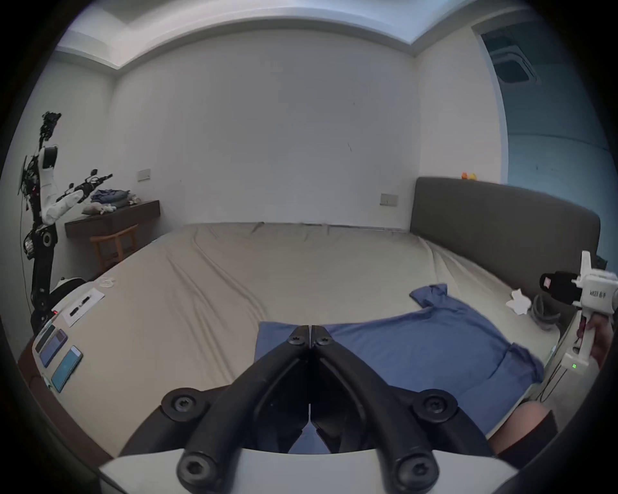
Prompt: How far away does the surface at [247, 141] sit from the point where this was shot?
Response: 117.6 centimeters

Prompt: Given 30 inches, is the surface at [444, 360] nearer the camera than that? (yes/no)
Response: yes

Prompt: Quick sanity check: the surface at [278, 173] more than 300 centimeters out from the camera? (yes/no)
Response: no

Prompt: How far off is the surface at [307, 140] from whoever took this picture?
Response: 122.3 centimeters

